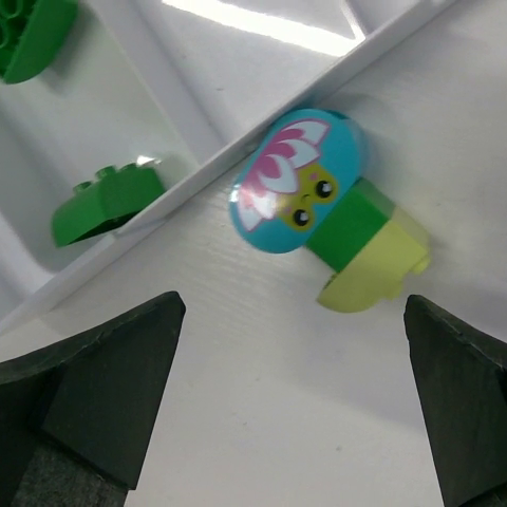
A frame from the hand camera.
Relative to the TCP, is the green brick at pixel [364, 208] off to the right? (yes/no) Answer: Yes
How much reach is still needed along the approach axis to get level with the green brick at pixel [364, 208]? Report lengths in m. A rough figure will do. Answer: It's 0.04 metres.
